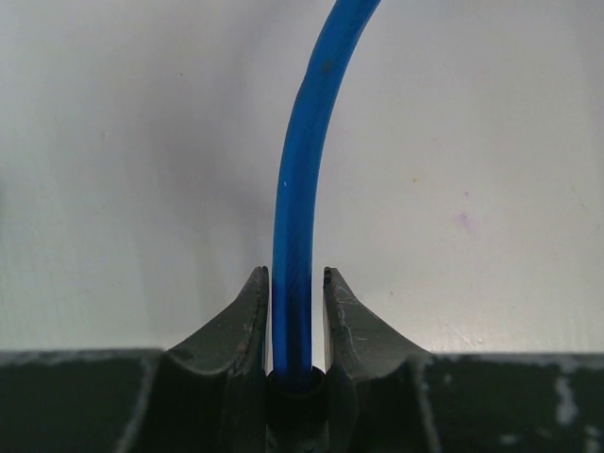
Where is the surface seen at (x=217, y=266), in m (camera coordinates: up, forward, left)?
(-0.017, 0.170, 0.035)

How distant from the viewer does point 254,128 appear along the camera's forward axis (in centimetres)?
16.7

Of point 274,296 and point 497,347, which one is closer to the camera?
point 274,296

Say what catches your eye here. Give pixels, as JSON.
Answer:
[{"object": "blue cable", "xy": [298, 169]}]

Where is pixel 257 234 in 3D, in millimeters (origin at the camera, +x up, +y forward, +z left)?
(-3, 170, 19)

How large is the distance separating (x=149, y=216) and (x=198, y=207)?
2.0 centimetres

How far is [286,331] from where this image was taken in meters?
0.111

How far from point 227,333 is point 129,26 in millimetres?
138

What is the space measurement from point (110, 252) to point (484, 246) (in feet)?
0.521

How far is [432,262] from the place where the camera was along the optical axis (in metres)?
0.175

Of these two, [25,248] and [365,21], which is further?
[25,248]

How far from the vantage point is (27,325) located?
167 millimetres

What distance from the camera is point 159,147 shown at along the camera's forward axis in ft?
0.543

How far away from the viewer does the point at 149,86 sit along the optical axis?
0.164 metres

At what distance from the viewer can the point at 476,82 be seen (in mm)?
171

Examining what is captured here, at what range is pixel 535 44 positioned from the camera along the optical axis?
171 millimetres

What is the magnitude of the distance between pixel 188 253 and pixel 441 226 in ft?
0.354
